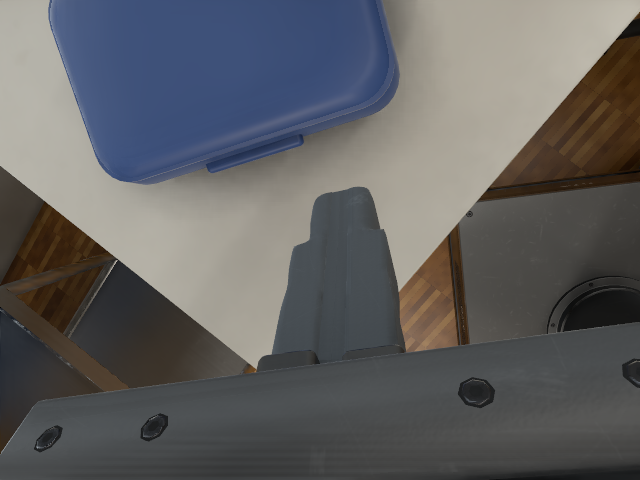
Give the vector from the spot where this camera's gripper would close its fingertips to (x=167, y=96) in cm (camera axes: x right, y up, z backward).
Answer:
(-10.5, 8.0, -11.2)

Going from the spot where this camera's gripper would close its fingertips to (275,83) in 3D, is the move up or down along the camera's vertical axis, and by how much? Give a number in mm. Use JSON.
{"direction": "up", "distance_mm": 83}

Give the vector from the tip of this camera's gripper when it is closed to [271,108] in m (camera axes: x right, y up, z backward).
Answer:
(-0.039, 0.069, -0.101)

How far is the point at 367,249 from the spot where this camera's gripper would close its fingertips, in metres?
0.042

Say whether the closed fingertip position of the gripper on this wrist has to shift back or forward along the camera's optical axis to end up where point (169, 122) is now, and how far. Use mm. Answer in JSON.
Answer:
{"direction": "forward", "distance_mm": 115}

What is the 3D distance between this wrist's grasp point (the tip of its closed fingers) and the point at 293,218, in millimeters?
191

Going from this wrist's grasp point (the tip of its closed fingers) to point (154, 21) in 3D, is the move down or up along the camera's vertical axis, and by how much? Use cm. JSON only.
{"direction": "up", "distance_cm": 12.3}

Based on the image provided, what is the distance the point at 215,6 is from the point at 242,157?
0.293 feet

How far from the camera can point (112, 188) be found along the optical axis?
36.7cm

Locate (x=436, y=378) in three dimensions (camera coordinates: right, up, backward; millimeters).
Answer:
(17, -20, -62)

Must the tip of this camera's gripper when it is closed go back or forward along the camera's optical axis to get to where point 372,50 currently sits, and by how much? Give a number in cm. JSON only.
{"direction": "forward", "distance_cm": 8.6}

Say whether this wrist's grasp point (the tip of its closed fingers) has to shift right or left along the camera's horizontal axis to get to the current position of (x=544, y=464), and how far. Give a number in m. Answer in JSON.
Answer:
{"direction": "right", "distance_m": 0.016}

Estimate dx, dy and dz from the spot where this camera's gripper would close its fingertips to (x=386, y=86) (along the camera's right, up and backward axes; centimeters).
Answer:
(2.9, 7.9, -9.3)

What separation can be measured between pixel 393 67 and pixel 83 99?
0.650ft

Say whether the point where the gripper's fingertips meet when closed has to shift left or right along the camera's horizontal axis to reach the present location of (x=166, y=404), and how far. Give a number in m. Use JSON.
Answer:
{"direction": "left", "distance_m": 0.036}

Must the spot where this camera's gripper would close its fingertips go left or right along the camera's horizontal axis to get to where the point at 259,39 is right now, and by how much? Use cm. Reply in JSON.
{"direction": "left", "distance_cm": 4.5}

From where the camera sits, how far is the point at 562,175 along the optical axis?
0.975m

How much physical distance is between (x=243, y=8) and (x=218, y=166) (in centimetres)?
9.7

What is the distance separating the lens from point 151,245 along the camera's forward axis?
370mm

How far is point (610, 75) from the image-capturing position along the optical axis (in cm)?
92.3
